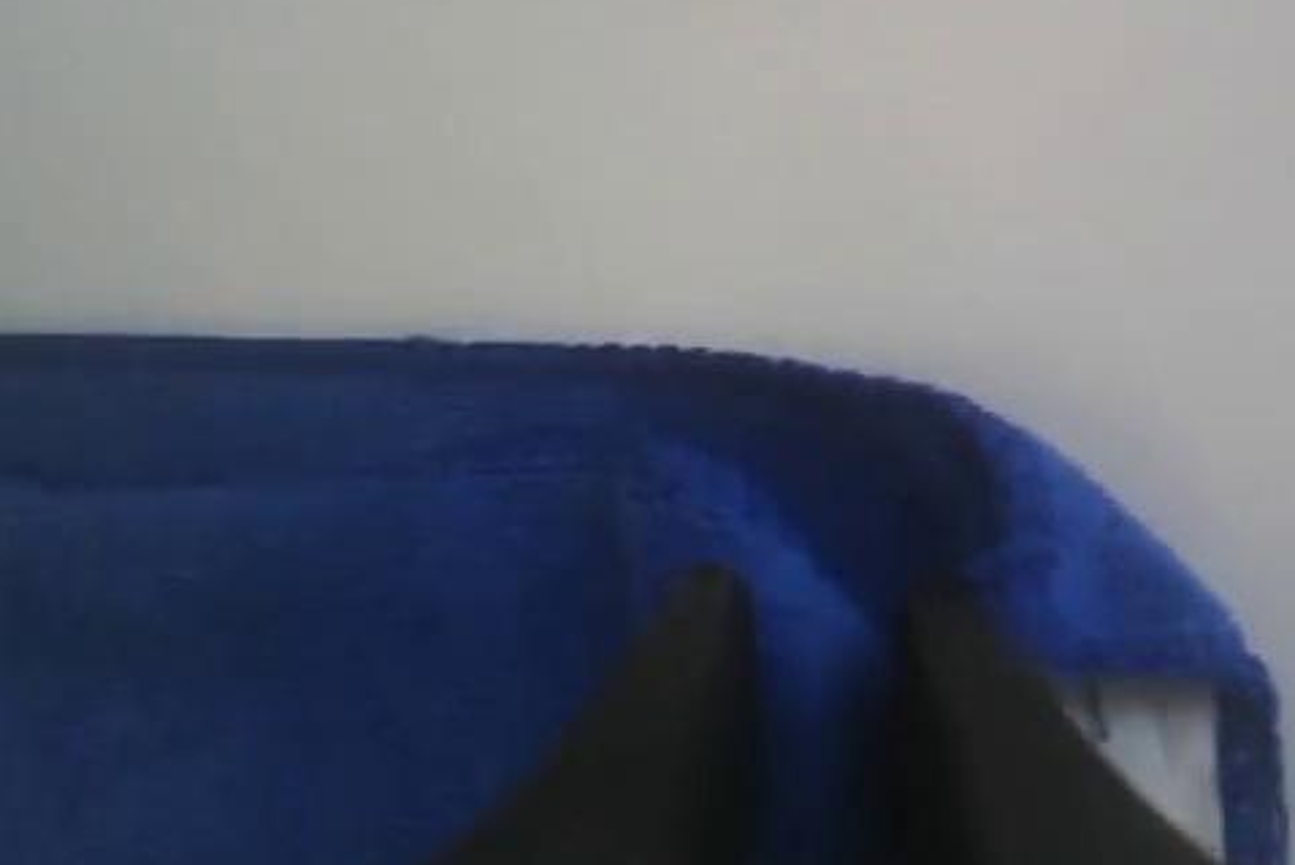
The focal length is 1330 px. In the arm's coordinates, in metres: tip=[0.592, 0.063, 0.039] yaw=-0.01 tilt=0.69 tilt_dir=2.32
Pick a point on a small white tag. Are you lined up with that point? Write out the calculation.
Small white tag: at (1160, 755)
Going straight down, the gripper lands at: (962, 638)
Offset right in the picture ≈ 0.024 m
Offset up in the picture ≈ -0.009 m
Picture right, in the arm's axes = (cos(yaw), sin(yaw)) = (cos(-0.01), sin(-0.01)) = (1.000, -0.010)
Picture up, in the arm's axes = (-sin(yaw), cos(yaw)) = (0.010, 1.000)
Move = offset right × picture right + offset up × picture up = 0.024 × (1.000, -0.010) + (-0.009) × (0.010, 1.000) = (0.024, -0.009) m
Target = tip + move = (0.592, 0.063) + (0.024, -0.009) = (0.616, 0.054) m
Distance to move = √(0.024² + (-0.009)²) = 0.026 m
Lined up (within 0.02 m)? 0.026 ≥ 0.02, so no
